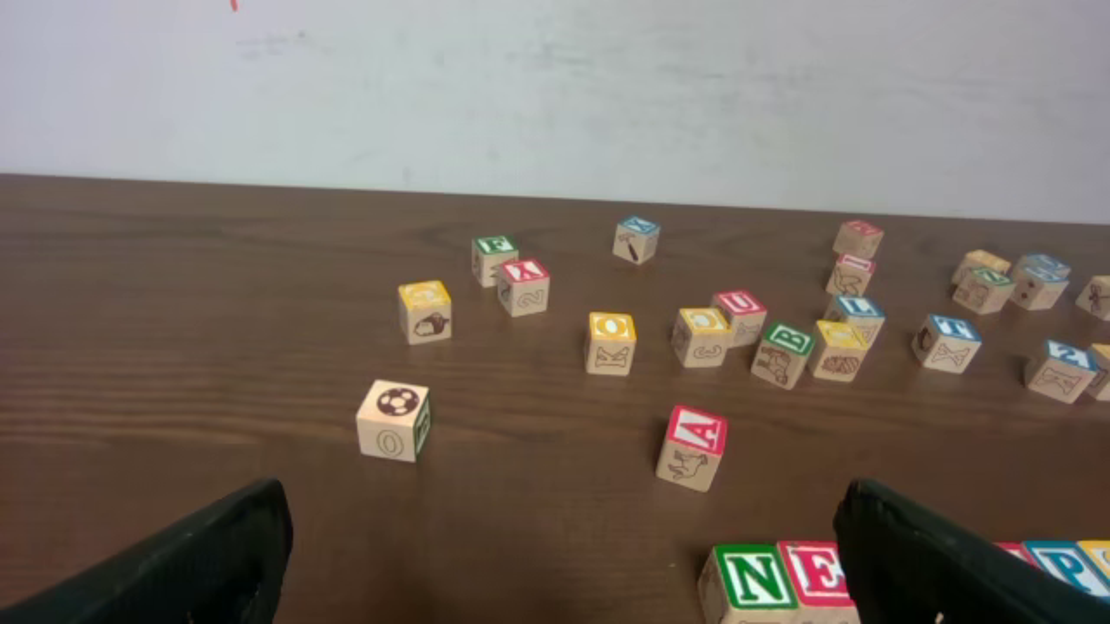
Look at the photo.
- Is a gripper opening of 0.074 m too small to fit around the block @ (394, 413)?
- no
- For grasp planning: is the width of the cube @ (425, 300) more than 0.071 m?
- no
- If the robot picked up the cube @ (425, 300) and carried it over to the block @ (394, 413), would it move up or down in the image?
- down
